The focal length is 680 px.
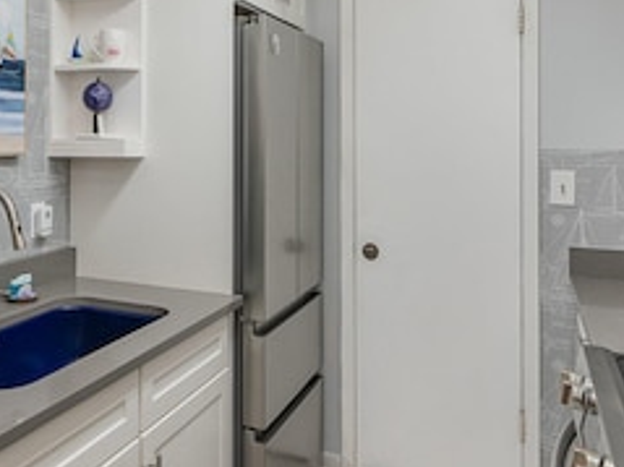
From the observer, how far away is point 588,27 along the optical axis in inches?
99.8

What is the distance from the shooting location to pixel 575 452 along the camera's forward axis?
142 centimetres

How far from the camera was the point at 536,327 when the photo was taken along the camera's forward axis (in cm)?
270

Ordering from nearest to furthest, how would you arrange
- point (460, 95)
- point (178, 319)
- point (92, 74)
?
1. point (178, 319)
2. point (92, 74)
3. point (460, 95)

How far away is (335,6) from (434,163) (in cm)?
74

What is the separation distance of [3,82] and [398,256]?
1.65m

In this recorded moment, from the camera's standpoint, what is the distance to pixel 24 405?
1232 mm

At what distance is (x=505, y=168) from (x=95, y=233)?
1502 millimetres

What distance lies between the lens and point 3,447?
1129 mm

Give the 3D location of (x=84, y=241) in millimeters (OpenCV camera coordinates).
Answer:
(-791, 25, 2276)

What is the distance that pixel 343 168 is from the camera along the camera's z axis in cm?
280

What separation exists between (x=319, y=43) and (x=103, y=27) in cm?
91

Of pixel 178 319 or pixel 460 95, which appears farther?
pixel 460 95

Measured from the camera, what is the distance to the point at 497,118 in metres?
2.65

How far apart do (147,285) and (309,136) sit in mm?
844

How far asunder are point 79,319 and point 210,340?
40cm

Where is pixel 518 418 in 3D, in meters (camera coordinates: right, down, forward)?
(0.70, 0.63, 2.79)

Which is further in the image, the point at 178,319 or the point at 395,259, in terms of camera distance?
the point at 395,259

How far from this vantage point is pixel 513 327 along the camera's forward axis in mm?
2739

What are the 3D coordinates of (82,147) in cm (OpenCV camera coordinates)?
(-75, -28, 210)

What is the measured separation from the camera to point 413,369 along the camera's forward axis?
9.44 ft

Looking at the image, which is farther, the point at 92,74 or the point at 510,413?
the point at 510,413

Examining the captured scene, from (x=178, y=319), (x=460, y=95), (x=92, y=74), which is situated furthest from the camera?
(x=460, y=95)
